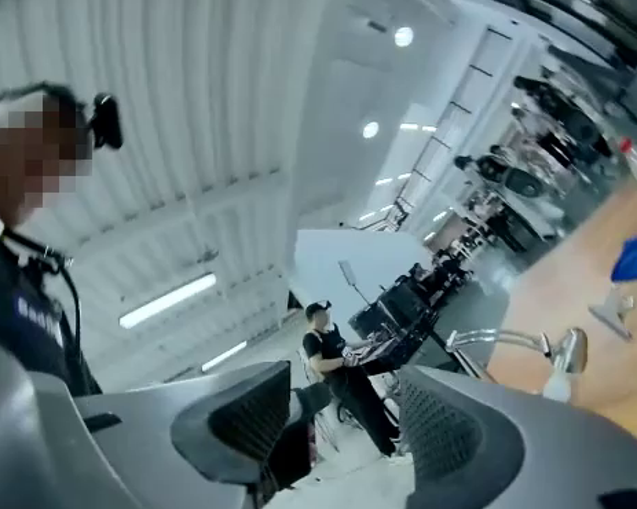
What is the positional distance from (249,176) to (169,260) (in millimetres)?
1294

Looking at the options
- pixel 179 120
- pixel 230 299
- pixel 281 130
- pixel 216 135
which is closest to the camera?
pixel 179 120

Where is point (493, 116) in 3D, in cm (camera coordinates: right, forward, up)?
(404.6, 348.0, 347.4)

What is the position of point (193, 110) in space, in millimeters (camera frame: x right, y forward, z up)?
(-925, 1263, 1034)

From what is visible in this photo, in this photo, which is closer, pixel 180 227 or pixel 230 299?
pixel 180 227

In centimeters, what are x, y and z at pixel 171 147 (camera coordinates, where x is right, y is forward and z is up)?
(-113.6, 137.0, 81.4)

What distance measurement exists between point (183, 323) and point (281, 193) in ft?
8.534

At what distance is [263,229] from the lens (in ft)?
9.386

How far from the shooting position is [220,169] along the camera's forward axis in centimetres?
182.2

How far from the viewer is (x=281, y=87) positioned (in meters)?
1.513

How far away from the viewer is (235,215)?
2364 mm

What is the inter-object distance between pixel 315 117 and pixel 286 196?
906 millimetres

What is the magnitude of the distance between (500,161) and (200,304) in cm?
478.7

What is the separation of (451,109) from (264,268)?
599.4 centimetres

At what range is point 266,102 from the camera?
1564mm

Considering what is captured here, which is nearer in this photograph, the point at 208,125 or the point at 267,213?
the point at 208,125

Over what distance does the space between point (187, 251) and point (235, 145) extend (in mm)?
1306

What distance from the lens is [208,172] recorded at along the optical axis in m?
1.756

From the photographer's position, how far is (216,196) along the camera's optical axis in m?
1.888

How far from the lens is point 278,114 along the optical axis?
1.726 m

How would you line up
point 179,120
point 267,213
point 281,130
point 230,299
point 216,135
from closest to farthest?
point 179,120
point 216,135
point 281,130
point 267,213
point 230,299

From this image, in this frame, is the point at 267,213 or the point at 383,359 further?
the point at 267,213

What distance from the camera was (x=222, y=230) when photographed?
2.391 meters
